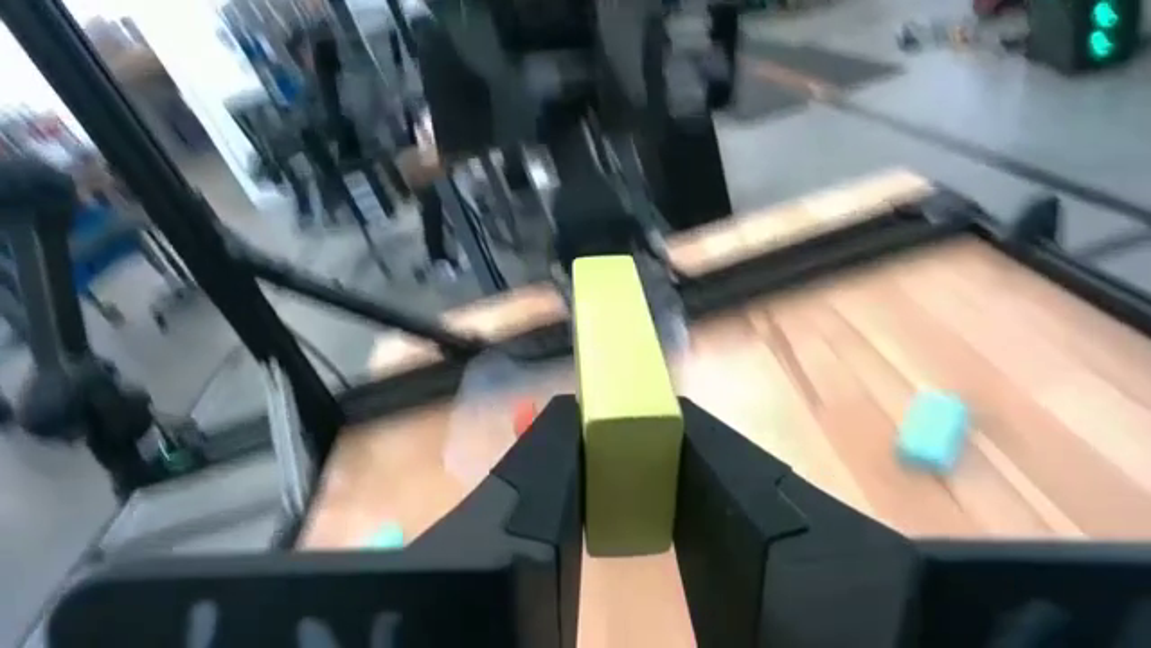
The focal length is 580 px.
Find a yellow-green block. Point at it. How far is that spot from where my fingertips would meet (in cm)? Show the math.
Where the fingertips would meet: at (629, 418), depth ≈ 10.9 cm
Yellow-green block: at (626, 414), depth ≈ 8.4 cm
Ahead = object depth - fingertip depth = 8.4 - 10.9 = -2.5 cm
Right of the fingertips ≈ -0.3 cm
Down from the fingertips ≈ -0.5 cm
Total distance = sqrt(ahead^2 + right^2 + down^2) = sqrt((-2.5)^2 + (-0.3)^2 + (-0.5)^2) = 2.6 cm
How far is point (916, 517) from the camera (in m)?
0.369
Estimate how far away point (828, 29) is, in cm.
471.1
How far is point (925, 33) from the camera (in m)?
3.964
